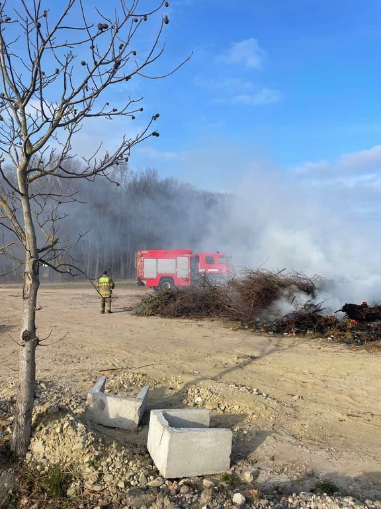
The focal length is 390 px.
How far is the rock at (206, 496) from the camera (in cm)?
286.3
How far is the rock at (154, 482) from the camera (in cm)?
312.9
